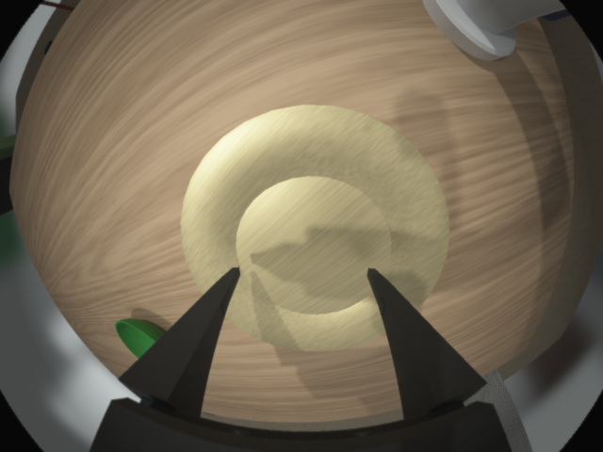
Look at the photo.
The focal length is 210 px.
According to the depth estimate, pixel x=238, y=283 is 0.172 m from the camera.
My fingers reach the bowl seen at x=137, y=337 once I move 0.266 m left, 0.170 m down and 0.018 m forward.
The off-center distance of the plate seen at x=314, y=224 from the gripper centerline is 0.007 m right.
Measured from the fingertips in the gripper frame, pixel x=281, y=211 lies 0.016 m left, 0.039 m up and 0.018 m forward.
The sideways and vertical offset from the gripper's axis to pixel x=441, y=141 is 0.098 m right and 0.096 m up.
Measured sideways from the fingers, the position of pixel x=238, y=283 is 0.055 m left.
